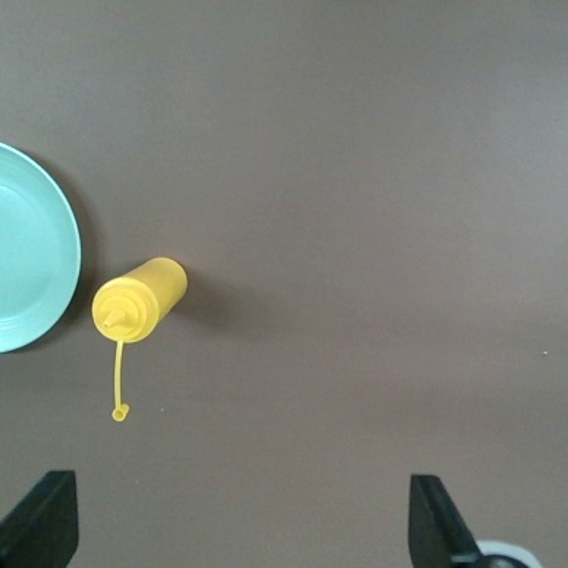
- claw tip to the bottle at (x=138, y=301) distance: 25.0 centimetres
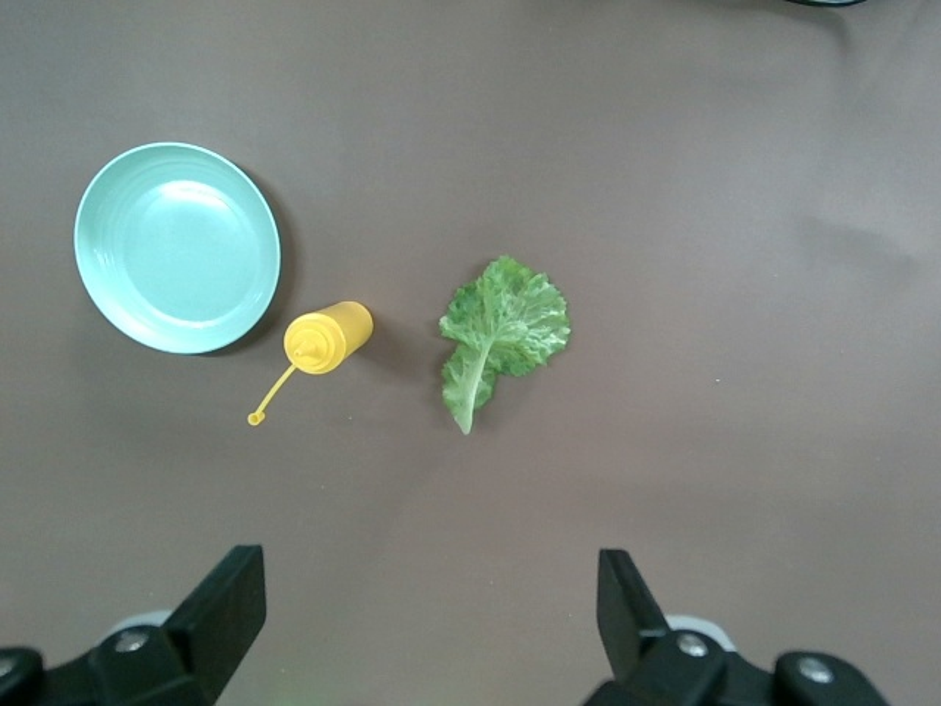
- claw tip to the lettuce leaf distance: 40.1 centimetres
